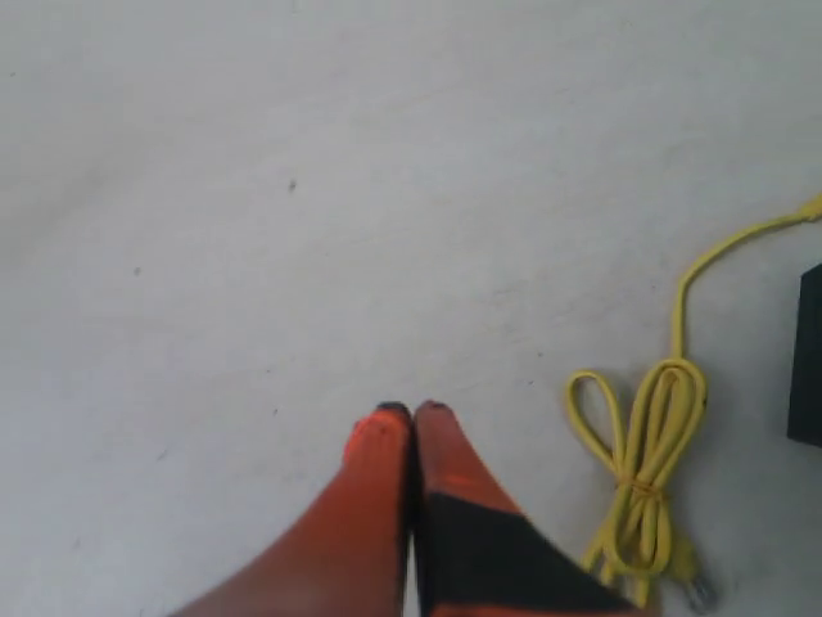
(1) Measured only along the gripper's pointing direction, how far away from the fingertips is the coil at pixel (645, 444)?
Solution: Around 12.9 cm to go.
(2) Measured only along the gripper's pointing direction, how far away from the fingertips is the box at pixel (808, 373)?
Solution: Around 14.7 cm to go.
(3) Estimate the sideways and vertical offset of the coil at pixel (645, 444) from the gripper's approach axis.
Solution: Go 9.9 cm to the right and 8.9 cm down.
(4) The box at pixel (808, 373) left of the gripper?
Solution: no
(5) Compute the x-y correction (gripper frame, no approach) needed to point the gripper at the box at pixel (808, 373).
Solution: The alignment correction needed for the box at pixel (808, 373) in the end effector's frame is 17.4 cm to the right and 6.5 cm down.
